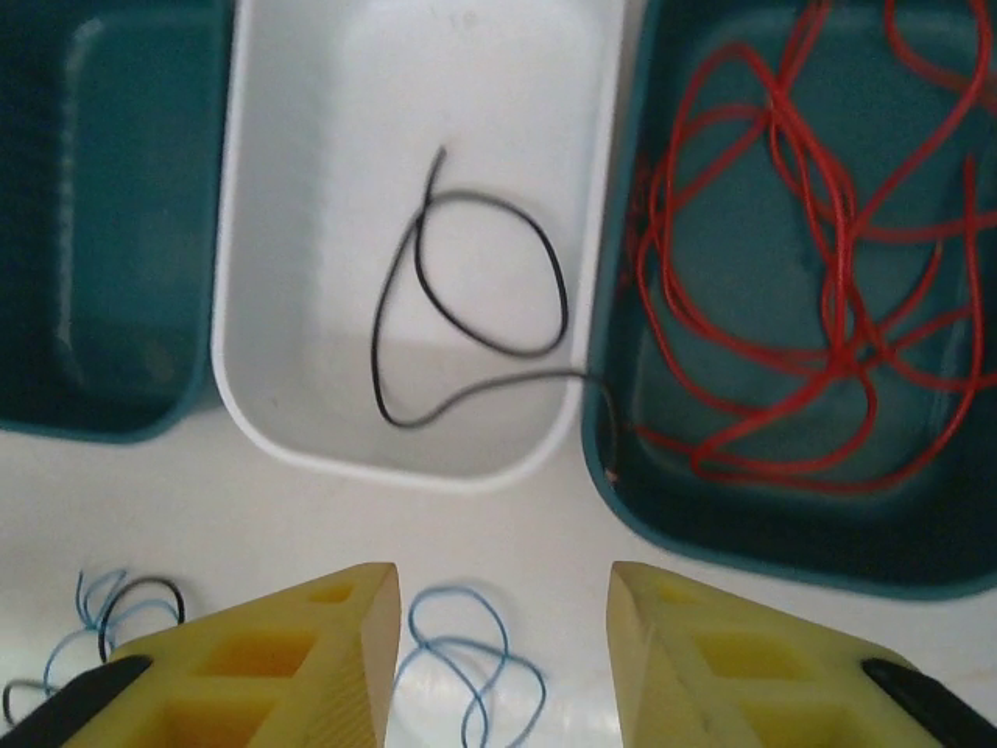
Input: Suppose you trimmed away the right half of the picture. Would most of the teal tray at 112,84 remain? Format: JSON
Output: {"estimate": "yes"}
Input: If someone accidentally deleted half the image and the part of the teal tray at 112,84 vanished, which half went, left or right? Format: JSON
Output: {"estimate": "left"}
